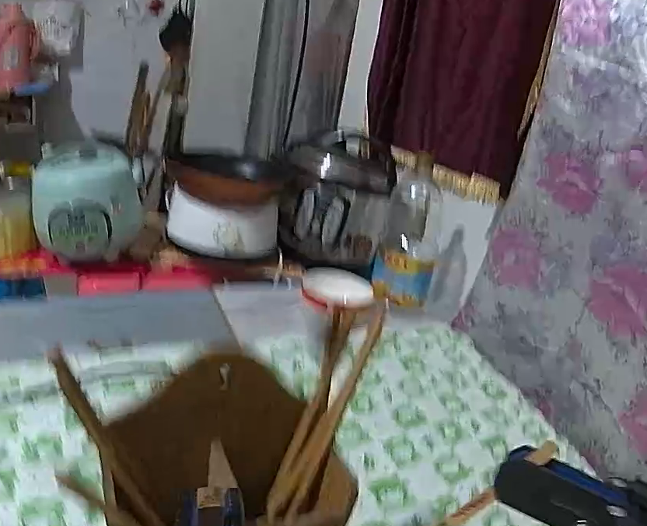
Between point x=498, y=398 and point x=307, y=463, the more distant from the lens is point x=498, y=398.
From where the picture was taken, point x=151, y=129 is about 2.193 m away.
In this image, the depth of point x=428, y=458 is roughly 0.495 m.
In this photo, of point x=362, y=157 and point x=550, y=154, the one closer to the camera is point x=550, y=154.
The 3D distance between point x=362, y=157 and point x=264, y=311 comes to 0.441 m.
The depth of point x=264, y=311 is 0.781 m.
